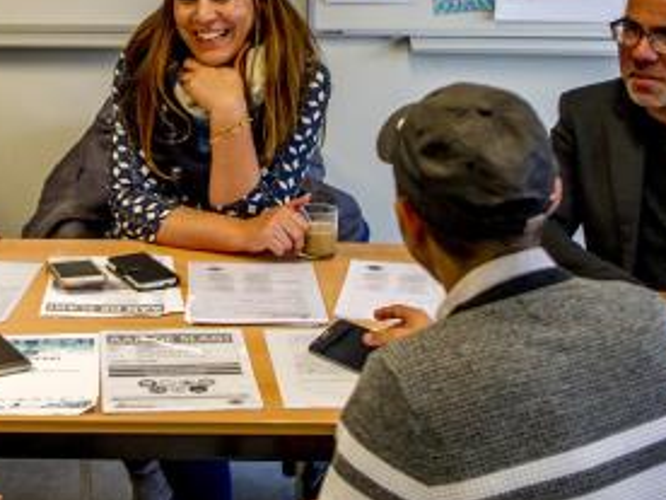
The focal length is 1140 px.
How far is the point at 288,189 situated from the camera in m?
2.59

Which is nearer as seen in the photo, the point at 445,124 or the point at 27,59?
the point at 445,124

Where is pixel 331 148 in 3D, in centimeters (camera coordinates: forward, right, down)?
(326, -1, -29)

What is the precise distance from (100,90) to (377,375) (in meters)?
2.16

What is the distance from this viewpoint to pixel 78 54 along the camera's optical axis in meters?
3.11

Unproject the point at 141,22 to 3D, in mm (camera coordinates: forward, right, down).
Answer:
(2985, -514, -609)

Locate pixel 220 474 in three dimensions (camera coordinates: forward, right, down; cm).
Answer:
(227, -23, 44)

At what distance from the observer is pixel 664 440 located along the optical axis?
1242mm

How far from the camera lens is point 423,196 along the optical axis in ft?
4.10

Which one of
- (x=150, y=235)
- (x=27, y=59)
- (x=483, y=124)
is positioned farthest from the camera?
(x=27, y=59)

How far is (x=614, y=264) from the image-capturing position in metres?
2.32

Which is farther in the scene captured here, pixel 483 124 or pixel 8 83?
pixel 8 83

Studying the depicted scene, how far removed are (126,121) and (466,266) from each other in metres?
1.48

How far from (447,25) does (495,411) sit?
2172 millimetres

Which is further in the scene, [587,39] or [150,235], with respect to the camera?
[587,39]

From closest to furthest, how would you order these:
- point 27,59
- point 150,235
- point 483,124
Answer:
1. point 483,124
2. point 150,235
3. point 27,59

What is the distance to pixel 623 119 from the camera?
229 cm

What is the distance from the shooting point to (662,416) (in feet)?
4.07

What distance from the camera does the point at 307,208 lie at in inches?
92.1

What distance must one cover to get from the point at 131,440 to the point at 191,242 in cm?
79

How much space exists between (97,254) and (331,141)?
113cm

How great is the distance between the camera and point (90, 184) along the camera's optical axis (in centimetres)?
263

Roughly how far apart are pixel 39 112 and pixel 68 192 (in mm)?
586
